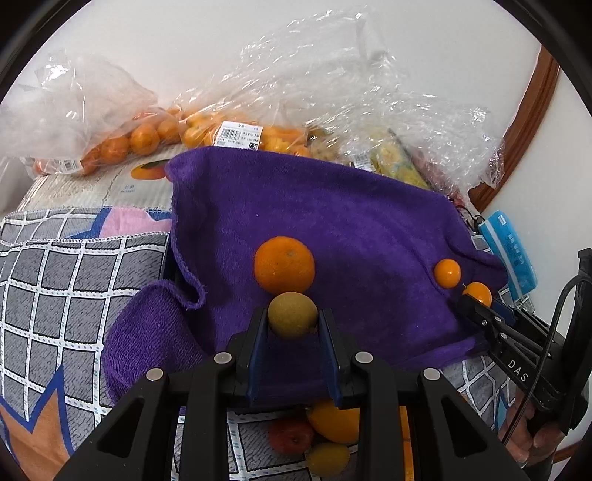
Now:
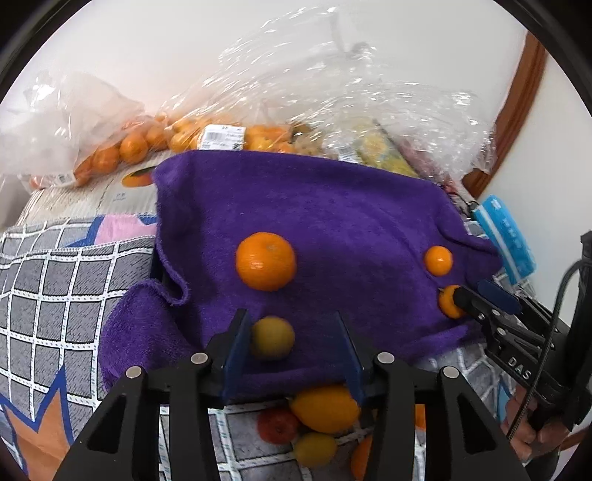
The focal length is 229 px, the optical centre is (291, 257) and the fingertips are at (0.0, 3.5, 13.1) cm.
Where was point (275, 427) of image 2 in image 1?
[290, 437]
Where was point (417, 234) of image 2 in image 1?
[426, 245]
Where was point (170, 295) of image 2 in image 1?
[184, 298]
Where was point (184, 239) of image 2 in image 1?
[198, 238]
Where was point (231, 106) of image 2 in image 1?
[248, 104]
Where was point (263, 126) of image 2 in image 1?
[280, 127]
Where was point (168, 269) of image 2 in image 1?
[183, 270]
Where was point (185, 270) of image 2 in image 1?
[198, 271]
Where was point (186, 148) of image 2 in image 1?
[200, 143]
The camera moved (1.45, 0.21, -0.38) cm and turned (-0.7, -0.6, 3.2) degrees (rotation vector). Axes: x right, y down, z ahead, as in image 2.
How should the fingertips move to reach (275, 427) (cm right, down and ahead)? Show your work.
In image 1: (290, 437)
Lens distortion: too large to triangulate
Depth: about 9.7 cm
Right of the camera: about -0.9 cm
Down from the camera: about 9.1 cm
Offset = (right, down, depth) - fingertips = (-0.9, 9.1, 9.7) - (0.0, 3.5, 13.1) = (-0.9, 5.6, -3.4) cm
Would the fingertips close on that exact spot? no
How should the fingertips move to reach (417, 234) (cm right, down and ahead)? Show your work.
In image 1: (426, 245)
Lens distortion: too large to triangulate
Depth: about 24.6 cm
Right of the camera: about 15.3 cm
Down from the camera: about -2.8 cm
Offset = (right, down, depth) - fingertips = (15.3, -2.8, 24.6) - (0.0, 3.5, 13.1) = (15.3, -6.3, 11.5) cm
Would the fingertips close on that exact spot? no
